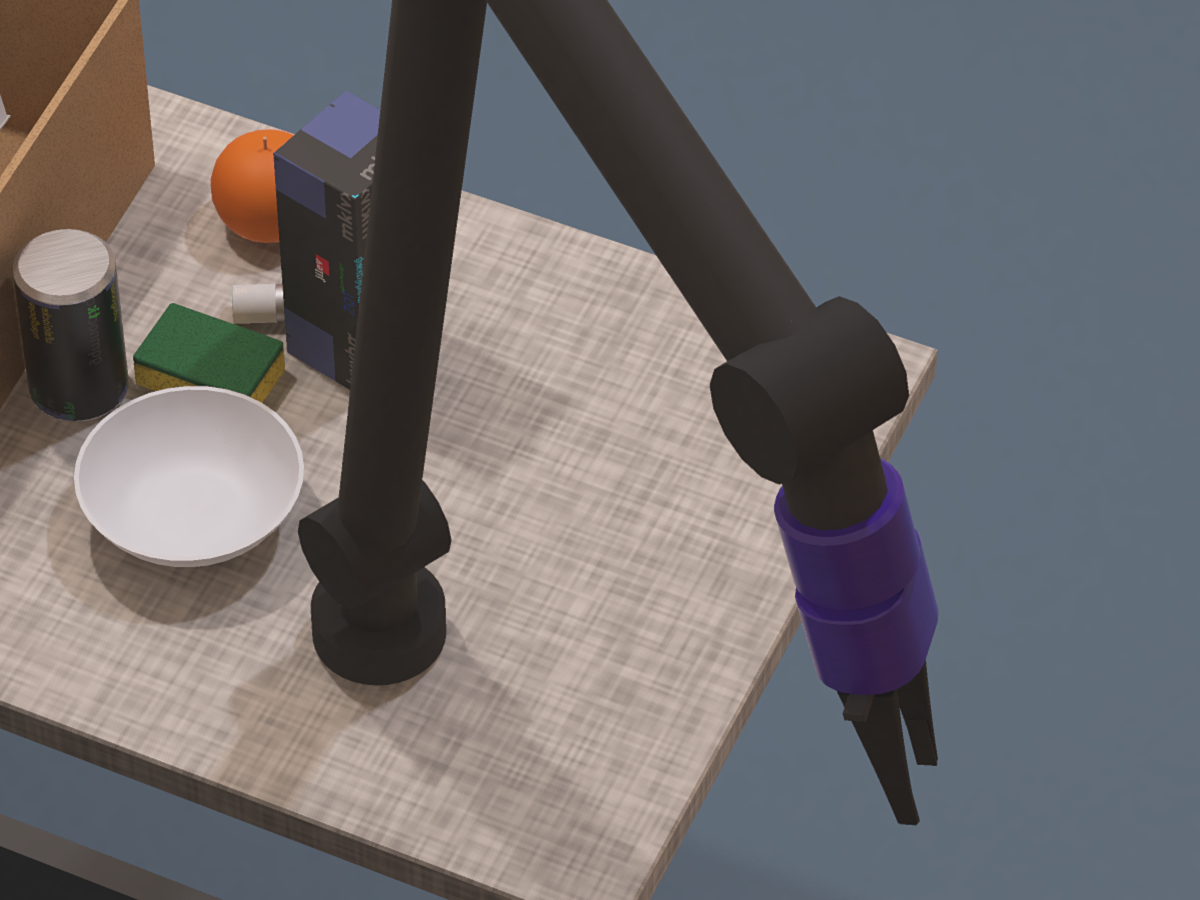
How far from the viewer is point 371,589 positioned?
272.9 centimetres

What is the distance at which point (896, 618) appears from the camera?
219.3cm

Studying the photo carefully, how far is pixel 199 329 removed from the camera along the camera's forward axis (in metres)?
2.963

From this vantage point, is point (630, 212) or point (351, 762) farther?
point (351, 762)

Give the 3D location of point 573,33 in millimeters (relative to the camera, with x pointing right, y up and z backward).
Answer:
(-13, 202, -2175)

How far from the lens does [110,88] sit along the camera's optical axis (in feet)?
9.770

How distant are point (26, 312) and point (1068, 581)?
1.217 meters

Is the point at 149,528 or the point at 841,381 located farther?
the point at 149,528

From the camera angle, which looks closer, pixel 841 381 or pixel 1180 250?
pixel 841 381

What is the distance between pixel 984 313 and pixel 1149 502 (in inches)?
10.05

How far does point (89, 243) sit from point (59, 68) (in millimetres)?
215

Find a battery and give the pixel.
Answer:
[257,303]

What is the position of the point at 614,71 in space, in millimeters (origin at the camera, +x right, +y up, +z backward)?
(7, 183, -2168)

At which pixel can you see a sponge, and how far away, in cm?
[207, 355], 294.8 cm

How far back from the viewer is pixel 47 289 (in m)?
2.858

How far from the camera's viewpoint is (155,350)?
2950mm

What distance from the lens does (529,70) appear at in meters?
4.199

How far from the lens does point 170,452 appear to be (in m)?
2.916

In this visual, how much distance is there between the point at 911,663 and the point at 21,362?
937 mm
